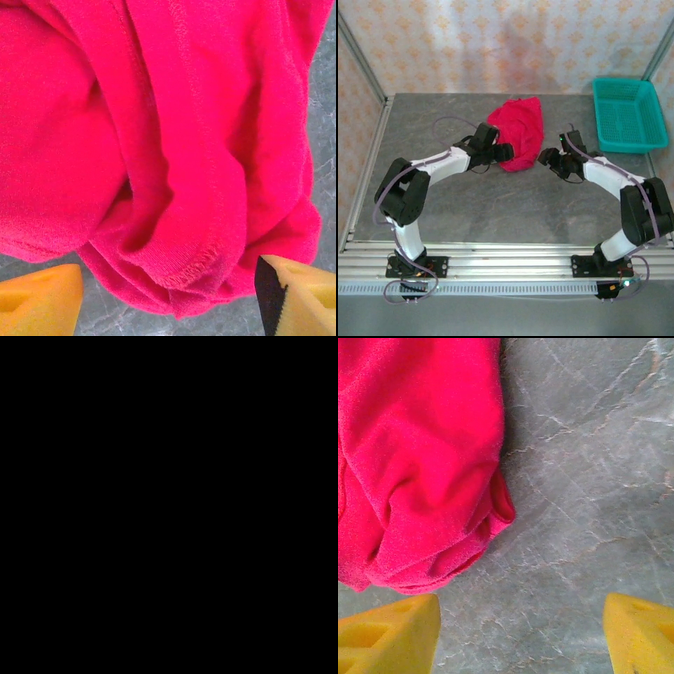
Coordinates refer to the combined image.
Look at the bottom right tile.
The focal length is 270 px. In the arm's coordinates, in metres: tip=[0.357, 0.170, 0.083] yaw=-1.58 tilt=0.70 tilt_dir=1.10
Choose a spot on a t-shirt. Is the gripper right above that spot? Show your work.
T-shirt: pixel (398, 456)
Going straight down, the gripper lands at: (595, 553)
Gap right in the image ≈ -0.087 m
Gap up in the image ≈ 0.051 m
Image right, in the arm's axes = (cos(yaw), sin(yaw)) = (cos(-1.58), sin(-1.58)) = (-0.009, -1.000)
Image up, in the arm's axes = (-sin(yaw), cos(yaw)) = (1.000, -0.009)
Move = gap right × image right + gap up × image up = -0.087 × (-0.009, -1.000) + 0.051 × (1.000, -0.009) = (0.052, 0.087) m
New position = tip + move = (0.357, 0.170) + (0.052, 0.087) = (0.409, 0.257) m
Distance to move = √(0.052² + 0.087²) = 0.101 m
Lined up (within 0.02 m)? 0.101 ≥ 0.02, so no
